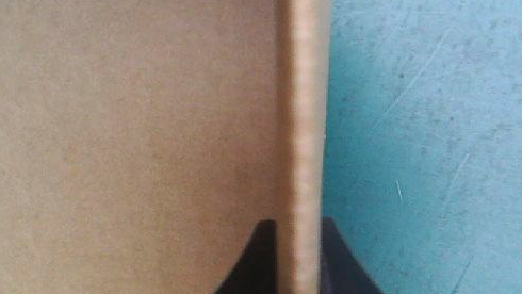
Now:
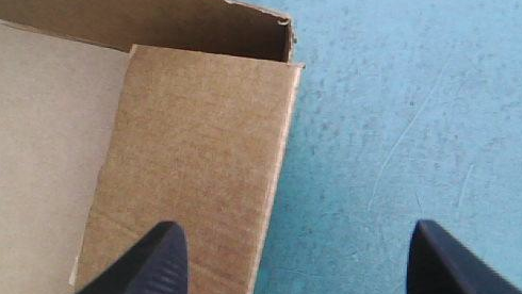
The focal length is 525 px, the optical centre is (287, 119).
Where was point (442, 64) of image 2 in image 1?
[443, 30]
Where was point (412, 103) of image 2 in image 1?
[402, 76]
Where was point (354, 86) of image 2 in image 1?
[334, 52]
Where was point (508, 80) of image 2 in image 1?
out of view
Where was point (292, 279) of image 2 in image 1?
hidden
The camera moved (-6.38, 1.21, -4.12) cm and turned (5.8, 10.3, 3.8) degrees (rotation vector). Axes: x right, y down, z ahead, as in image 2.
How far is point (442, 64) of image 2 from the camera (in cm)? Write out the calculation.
Same point in image 1: (443, 30)
Lens distortion: small
Corrected for the turn = (443, 30) rotated by (-5.8, -10.3, -3.8) degrees = (339, 80)
Parallax in x = 339 - 442 = -103 px
Pixels from centre = 339 - 287 = 52 px
Depth = (focal length · move right - pixels from centre · move ahead) / parallax = (525 · (-6.38) - 52 · (-4.12)) / (-103) = (-3349.5 - (-214.24)) / (-103) = -3135.26 / (-103) = 30.4 cm
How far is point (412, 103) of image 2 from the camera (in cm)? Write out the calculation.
Same point in image 1: (402, 76)
Lens distortion: small
Corrected for the turn = (402, 76) rotated by (-5.8, -10.3, -3.8) degrees = (304, 125)
Parallax in x = 304 - 412 = -108 px
Pixels from centre = 304 - 287 = 17 px
Depth = (focal length · move right - pixels from centre · move ahead) / parallax = (525 · (-6.38) - 17 · (-4.12)) / (-108) = (-3349.5 - (-70.04)) / (-108) = -3279.46 / (-108) = 30.4 cm
